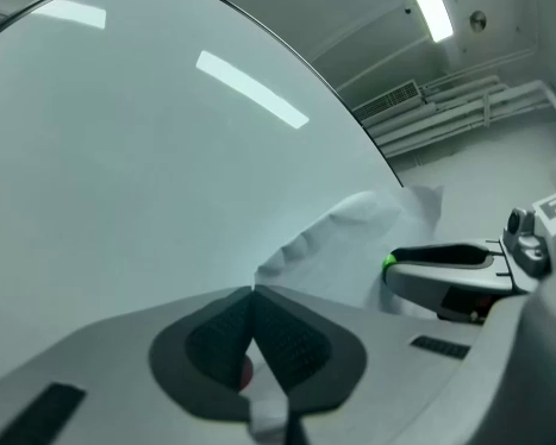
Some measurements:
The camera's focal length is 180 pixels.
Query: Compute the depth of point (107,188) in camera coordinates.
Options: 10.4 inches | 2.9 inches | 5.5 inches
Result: 2.9 inches
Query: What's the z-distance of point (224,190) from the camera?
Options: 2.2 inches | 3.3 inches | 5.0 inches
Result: 5.0 inches
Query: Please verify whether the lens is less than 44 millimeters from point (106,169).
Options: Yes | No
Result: No
